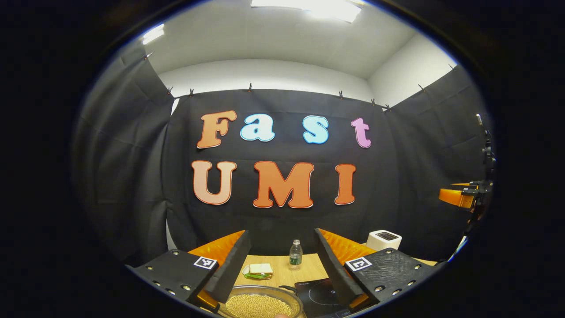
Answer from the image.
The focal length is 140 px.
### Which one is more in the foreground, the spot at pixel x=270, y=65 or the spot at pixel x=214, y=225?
the spot at pixel x=214, y=225

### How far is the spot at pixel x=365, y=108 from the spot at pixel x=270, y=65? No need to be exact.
1.60 metres

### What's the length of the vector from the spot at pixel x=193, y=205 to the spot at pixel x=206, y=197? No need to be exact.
0.14 metres

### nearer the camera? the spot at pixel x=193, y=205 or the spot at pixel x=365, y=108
the spot at pixel x=193, y=205

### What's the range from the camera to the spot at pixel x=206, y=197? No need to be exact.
0.76 metres

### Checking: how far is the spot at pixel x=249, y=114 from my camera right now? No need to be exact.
0.86 metres

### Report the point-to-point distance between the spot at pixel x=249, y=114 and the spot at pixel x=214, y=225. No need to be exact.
0.85 metres

